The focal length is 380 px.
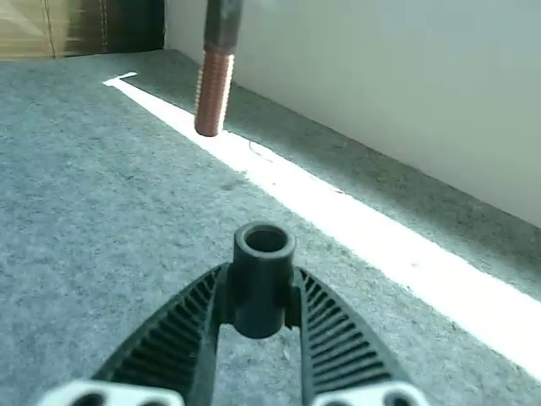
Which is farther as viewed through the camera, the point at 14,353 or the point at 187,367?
the point at 14,353

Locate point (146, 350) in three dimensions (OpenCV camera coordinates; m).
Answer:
(-0.029, 0.032, 0.084)

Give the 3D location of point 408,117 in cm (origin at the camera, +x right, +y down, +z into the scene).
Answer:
(15.8, -10.6, 47.1)

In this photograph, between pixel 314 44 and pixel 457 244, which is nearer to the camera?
pixel 457 244

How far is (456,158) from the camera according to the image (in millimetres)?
450

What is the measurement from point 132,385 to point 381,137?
1.548 feet

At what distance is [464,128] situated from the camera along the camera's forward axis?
435 mm

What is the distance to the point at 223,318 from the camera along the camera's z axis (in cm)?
11.1

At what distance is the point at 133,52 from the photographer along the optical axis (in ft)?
2.368

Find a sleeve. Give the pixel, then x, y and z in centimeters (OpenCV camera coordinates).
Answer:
(265,275), at (-0.4, 2.0, 10.7)

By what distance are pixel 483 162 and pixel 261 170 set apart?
9.88 inches

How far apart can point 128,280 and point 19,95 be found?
1.149 feet

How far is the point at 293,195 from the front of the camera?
38.8 cm

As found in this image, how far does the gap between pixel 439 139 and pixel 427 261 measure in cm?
18.4

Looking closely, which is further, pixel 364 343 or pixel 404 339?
pixel 404 339

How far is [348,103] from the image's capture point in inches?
20.38

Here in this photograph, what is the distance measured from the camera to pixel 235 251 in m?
0.111

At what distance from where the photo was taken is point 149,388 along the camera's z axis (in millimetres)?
74
